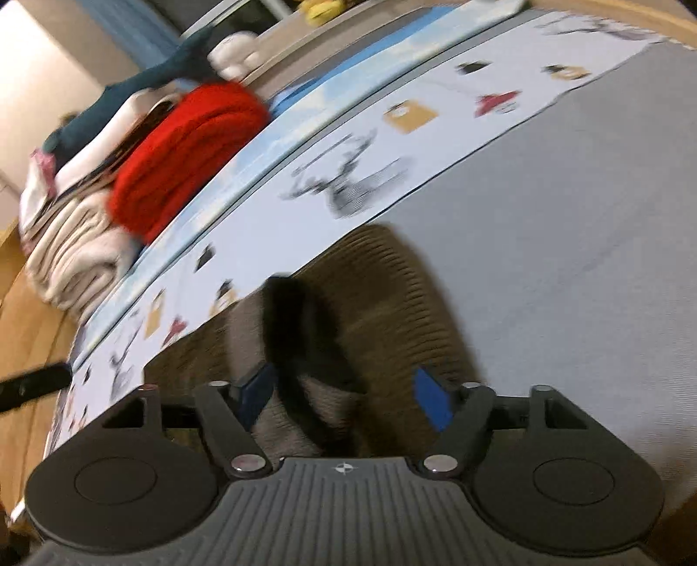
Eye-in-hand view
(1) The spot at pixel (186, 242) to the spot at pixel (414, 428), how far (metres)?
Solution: 0.678m
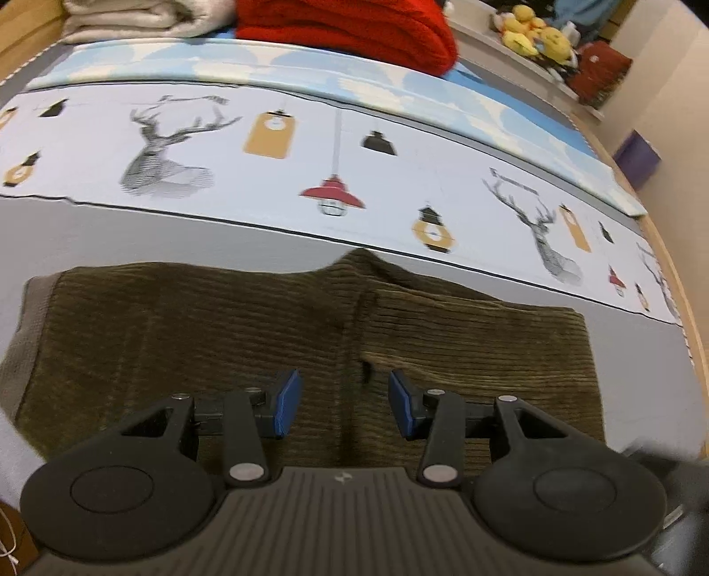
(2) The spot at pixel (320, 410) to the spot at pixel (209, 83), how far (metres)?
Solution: 0.558m
